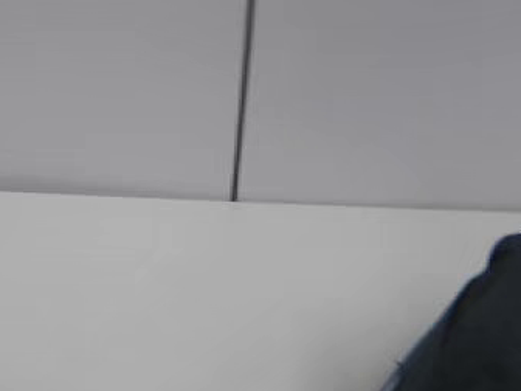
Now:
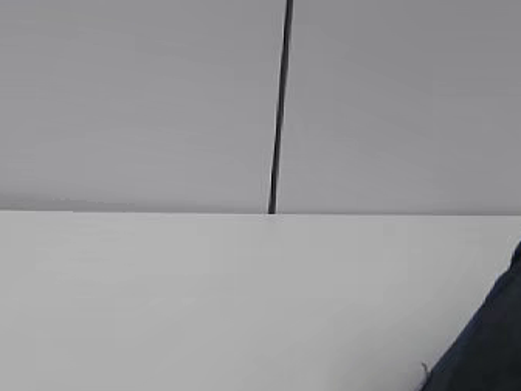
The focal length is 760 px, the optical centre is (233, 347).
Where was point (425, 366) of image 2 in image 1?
[399, 364]
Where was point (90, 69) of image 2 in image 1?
[52, 45]
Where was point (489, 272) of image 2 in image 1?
[452, 266]
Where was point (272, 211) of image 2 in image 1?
[235, 198]
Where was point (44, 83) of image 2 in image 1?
[2, 57]
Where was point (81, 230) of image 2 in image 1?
[39, 213]
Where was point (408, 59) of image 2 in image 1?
[378, 49]
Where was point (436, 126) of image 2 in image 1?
[403, 118]
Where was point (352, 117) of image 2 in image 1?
[320, 106]
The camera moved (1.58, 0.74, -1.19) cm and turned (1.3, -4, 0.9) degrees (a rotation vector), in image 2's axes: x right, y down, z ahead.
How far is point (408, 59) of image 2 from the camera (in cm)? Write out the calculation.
Match in image 1: (378, 49)
Lens distortion: small
With the camera's turn undone = (378, 49) rotated by (-1.3, 4, -0.9) degrees = (428, 62)
Parallax in x = 428 - 408 = 20 px
Pixels from centre = 428 - 233 = 195 px
Depth = (focal length · move right - pixels from centre · move ahead) / parallax = (760 · 1.58 - 195 · (-1.19)) / 20 = (1200.8 - (-232.05)) / 20 = 1432.85 / 20 = 71.6 cm
